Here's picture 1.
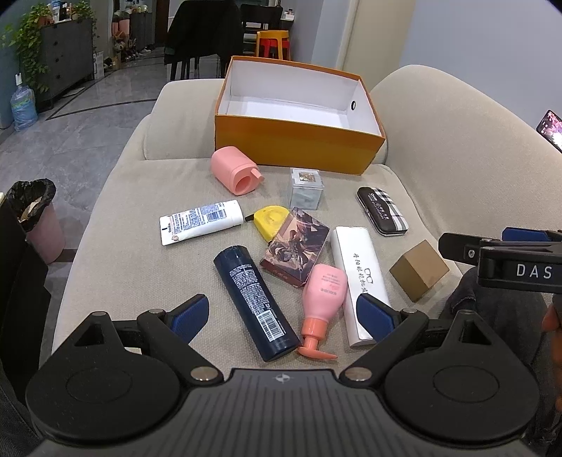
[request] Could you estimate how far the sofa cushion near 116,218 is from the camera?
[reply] about 14 inches
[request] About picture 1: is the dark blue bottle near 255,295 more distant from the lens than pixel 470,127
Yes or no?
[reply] no
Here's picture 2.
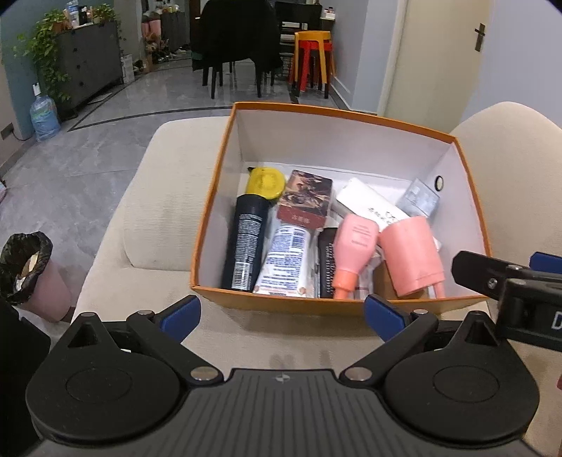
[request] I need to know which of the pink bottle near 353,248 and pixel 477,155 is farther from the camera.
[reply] pixel 477,155
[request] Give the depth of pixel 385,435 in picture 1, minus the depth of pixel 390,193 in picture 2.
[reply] -14 inches
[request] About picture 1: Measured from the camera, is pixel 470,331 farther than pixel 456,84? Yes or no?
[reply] no
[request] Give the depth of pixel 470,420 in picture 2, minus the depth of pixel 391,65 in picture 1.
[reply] -66 inches
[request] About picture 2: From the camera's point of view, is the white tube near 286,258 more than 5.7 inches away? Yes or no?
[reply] yes
